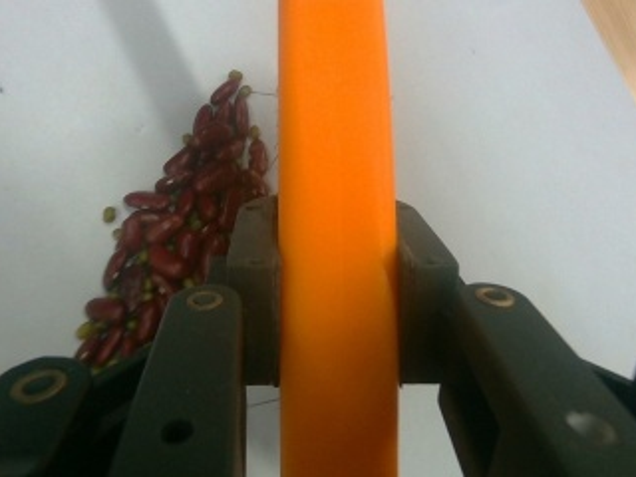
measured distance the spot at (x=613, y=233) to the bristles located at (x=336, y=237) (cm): 22.0
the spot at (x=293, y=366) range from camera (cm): 7.7
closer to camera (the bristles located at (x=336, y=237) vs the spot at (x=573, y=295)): bristles located at (x=336, y=237)
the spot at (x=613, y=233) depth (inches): 9.3
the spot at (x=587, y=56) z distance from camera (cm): 25.4
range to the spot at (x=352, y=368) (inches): 3.0
